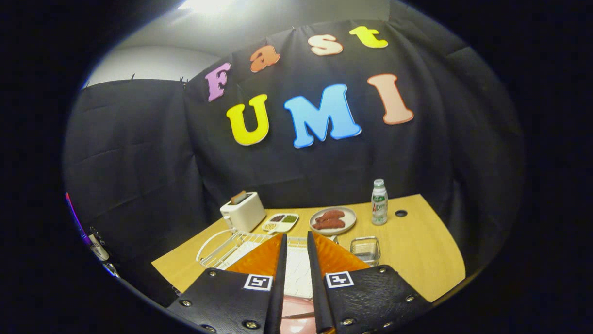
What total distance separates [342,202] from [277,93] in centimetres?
77.0

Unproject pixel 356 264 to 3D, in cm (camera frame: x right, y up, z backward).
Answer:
(4.0, -7.3, -8.0)

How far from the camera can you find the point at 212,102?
0.94 meters

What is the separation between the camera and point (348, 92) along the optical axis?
2.276 ft

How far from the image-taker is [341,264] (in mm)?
83

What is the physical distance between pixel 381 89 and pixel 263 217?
0.98 m

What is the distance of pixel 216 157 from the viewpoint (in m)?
1.00

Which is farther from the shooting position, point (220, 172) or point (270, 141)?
point (220, 172)

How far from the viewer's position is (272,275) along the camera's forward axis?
7.4 centimetres

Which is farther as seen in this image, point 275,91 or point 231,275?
point 275,91

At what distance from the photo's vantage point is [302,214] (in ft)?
2.49

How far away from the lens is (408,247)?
31.5cm

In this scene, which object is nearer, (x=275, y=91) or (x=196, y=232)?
(x=275, y=91)

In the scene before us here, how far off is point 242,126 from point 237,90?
0.989ft

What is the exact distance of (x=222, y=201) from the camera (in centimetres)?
106.8

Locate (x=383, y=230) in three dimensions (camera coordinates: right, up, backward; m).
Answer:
(0.303, -0.253, -0.454)

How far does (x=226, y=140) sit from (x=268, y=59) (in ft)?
2.18

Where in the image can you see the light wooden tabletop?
(417, 252)
